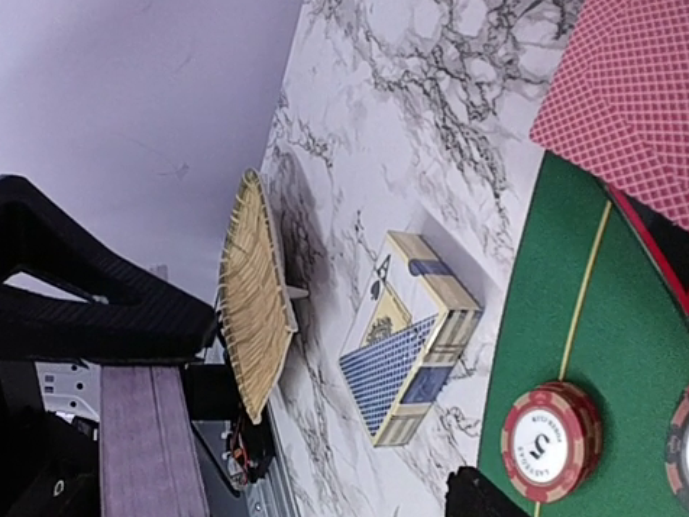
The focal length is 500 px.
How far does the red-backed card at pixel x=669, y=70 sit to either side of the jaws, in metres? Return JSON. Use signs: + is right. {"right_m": 0.115}
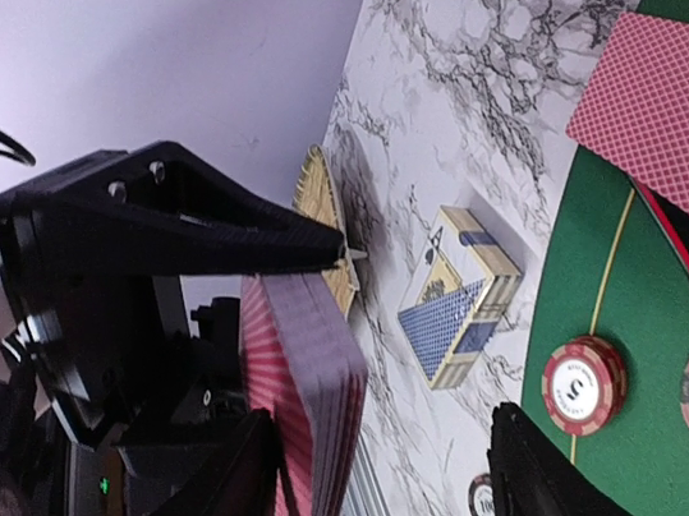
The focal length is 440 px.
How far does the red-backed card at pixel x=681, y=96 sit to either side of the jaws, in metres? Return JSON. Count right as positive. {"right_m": 0.106}
